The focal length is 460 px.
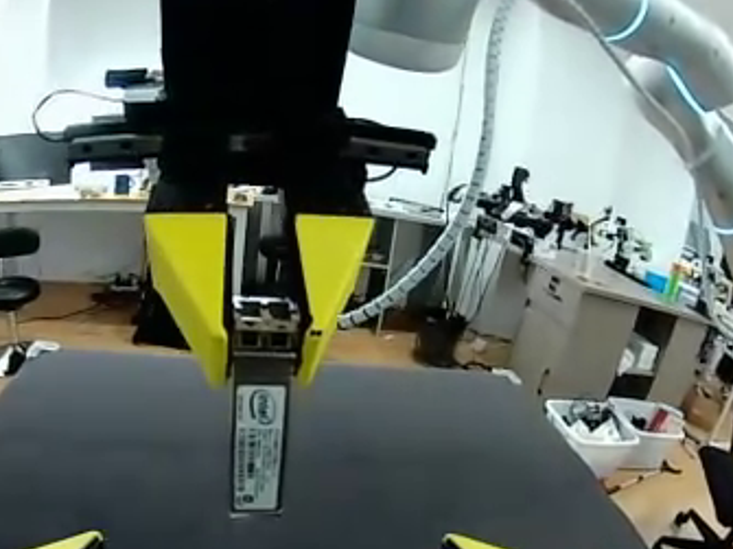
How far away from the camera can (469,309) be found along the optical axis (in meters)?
2.612

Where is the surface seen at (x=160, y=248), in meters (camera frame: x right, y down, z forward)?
(-0.049, -0.008, 0.104)

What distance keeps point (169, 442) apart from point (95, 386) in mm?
141

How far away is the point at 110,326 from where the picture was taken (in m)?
2.219

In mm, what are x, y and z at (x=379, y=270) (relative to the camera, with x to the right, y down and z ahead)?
(79, -27, 2763)

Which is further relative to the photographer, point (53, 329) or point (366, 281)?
point (366, 281)

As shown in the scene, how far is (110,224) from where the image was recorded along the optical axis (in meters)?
2.577

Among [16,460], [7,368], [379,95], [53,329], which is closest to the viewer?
[16,460]

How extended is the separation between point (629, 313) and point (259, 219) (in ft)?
6.077

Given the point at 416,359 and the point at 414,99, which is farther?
the point at 414,99

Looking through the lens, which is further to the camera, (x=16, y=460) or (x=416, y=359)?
(x=416, y=359)

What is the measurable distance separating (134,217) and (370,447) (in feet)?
8.692

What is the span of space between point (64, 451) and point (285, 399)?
0.369 m

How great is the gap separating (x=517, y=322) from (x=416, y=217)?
0.774 metres

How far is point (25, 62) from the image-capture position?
2.218 m

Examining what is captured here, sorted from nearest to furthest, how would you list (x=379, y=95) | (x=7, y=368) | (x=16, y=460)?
(x=16, y=460)
(x=7, y=368)
(x=379, y=95)

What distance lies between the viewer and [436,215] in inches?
104.45

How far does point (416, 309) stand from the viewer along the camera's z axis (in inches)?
118.18

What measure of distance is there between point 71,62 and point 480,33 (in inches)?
103.54

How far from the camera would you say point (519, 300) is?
2387 millimetres

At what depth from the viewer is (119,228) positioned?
2601 millimetres

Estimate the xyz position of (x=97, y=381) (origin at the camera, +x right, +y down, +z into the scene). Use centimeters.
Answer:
(-30.6, 11.5, 45.1)

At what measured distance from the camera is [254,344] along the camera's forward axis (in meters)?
0.095
